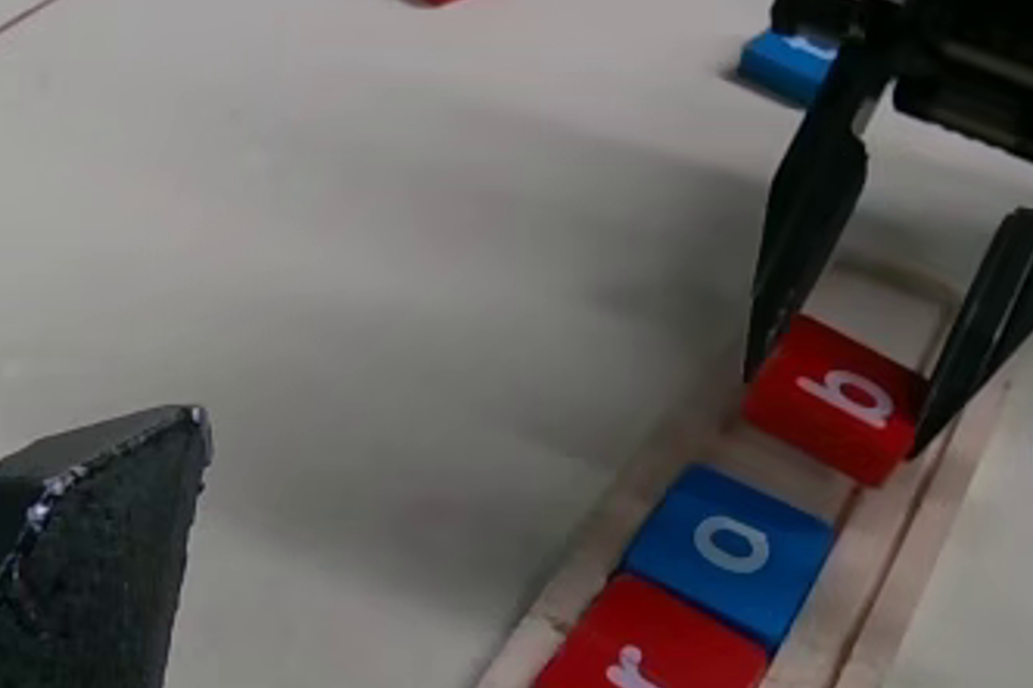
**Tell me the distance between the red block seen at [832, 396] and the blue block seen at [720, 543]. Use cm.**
roughly 3.6 cm

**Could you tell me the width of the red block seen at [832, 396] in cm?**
roughly 3.1 cm

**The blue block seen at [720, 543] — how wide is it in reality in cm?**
roughly 3.1 cm

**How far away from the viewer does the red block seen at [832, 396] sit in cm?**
roughly 23.3 cm

